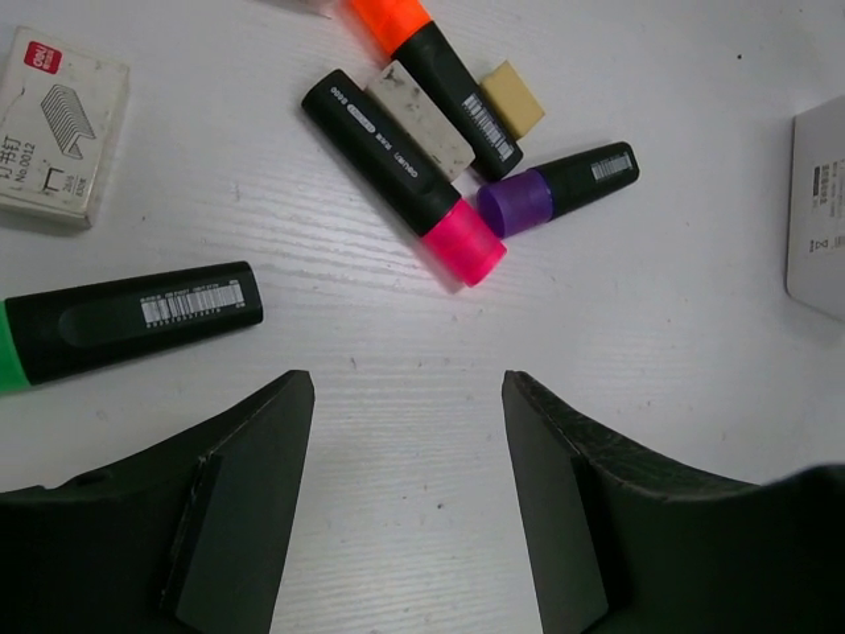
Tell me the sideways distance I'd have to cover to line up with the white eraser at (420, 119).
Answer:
Right 0.4 cm
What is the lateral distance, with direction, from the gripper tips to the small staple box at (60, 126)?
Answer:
Left 10.8 cm
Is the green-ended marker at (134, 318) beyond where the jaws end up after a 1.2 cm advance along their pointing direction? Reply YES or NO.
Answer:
YES
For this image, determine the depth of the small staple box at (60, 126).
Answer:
15.9 cm
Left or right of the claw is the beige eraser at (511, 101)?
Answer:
Right
